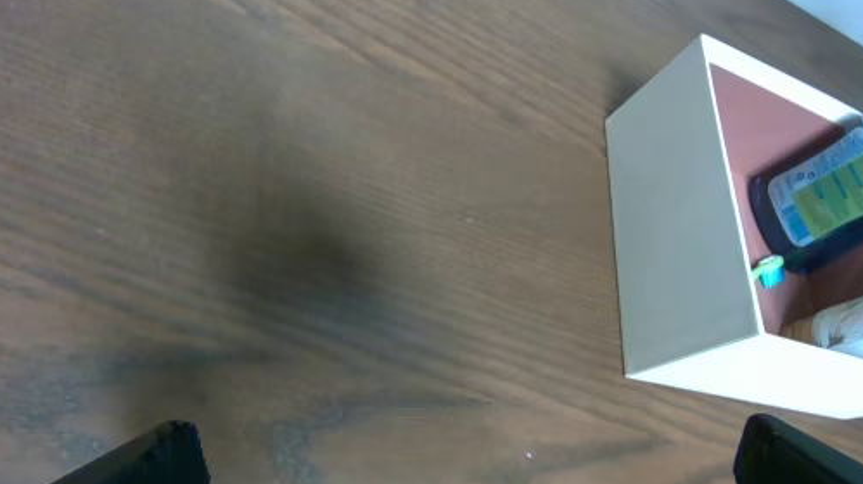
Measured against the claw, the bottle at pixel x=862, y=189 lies right.
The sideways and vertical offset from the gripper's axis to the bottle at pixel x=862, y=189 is 26.2cm to the right and 5.2cm down.
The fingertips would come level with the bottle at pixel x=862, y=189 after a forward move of 26.9cm.
